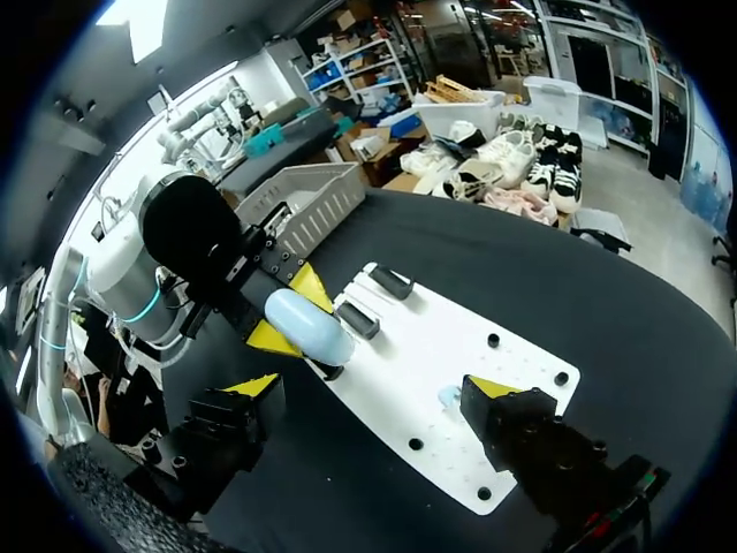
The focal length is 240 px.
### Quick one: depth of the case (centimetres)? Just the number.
12

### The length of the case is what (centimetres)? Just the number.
6

